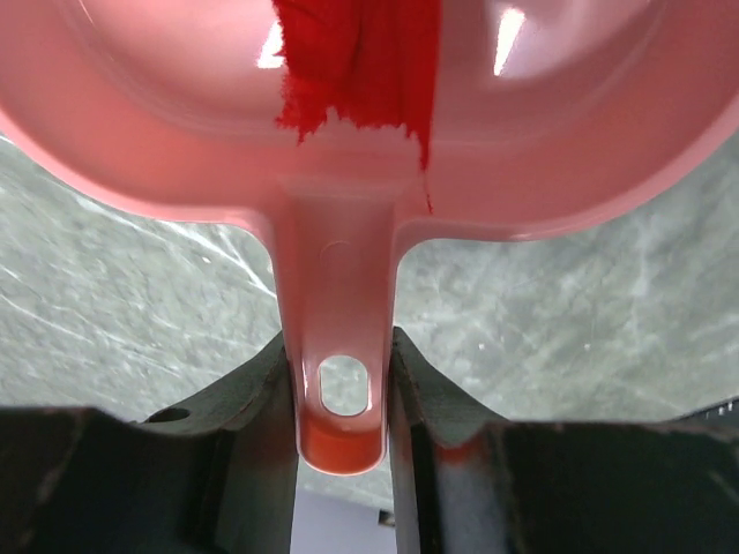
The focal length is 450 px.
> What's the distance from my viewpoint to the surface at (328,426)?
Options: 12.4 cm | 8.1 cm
12.4 cm
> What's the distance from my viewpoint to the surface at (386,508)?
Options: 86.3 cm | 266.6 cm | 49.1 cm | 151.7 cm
49.1 cm
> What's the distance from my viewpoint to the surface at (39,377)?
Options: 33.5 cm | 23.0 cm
33.5 cm
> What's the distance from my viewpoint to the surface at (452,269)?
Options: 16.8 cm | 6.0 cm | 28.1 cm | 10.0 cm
16.8 cm
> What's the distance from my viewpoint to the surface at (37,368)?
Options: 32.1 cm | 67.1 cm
32.1 cm
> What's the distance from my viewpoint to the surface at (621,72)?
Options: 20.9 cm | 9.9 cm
9.9 cm
